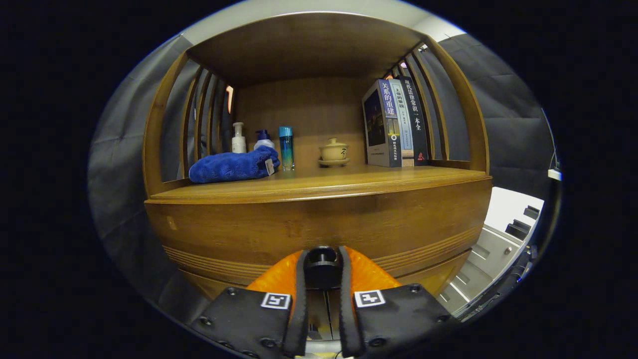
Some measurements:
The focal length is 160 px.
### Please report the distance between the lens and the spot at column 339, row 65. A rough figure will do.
389 mm.

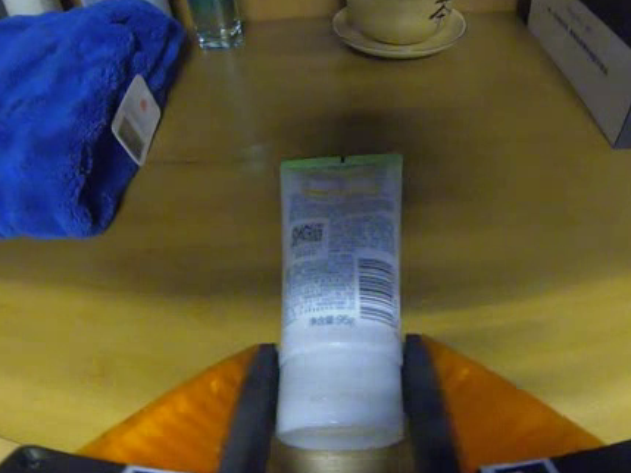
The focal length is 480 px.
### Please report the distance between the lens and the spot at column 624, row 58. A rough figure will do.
212 mm.

